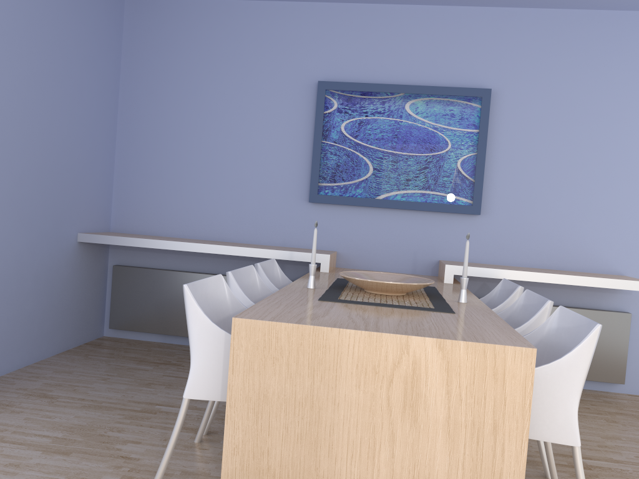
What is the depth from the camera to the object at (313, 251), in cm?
283.4
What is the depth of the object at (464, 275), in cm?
273.7
